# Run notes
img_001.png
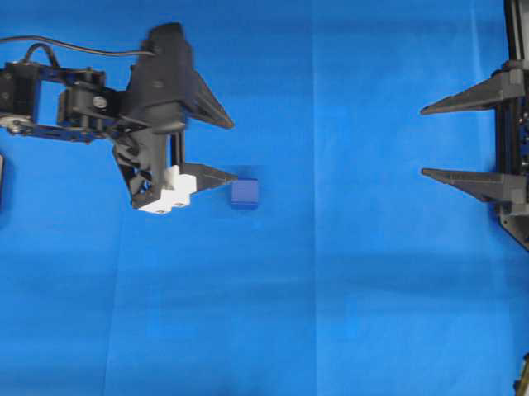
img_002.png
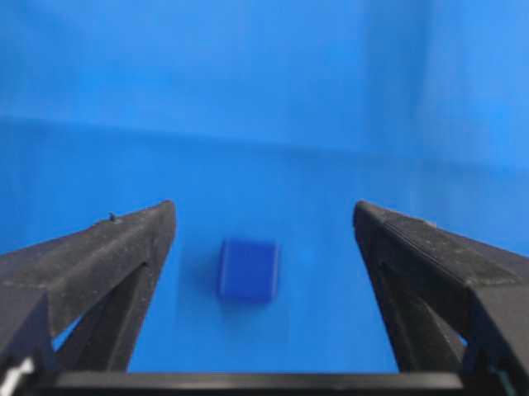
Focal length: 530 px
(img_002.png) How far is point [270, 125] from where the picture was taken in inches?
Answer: 16.5 inches
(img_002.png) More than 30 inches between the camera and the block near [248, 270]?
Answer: no
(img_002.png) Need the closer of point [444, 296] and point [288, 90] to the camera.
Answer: point [444, 296]
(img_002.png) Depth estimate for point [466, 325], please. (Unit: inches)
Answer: 3.5 inches
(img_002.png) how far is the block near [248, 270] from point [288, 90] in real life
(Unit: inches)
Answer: 6.4 inches
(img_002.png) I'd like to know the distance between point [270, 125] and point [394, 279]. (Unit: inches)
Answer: 11.5 inches
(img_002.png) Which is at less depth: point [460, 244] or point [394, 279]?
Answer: point [460, 244]
